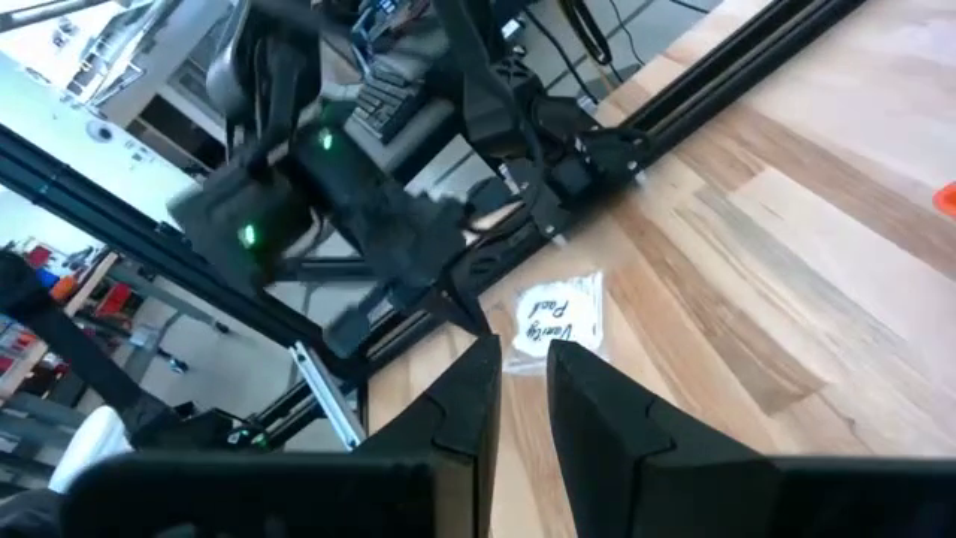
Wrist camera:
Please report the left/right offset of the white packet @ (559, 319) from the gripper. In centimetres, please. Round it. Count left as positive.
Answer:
-7
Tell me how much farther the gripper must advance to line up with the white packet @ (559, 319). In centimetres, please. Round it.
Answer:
33
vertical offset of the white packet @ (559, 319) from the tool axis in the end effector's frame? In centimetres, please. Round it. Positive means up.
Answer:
-15
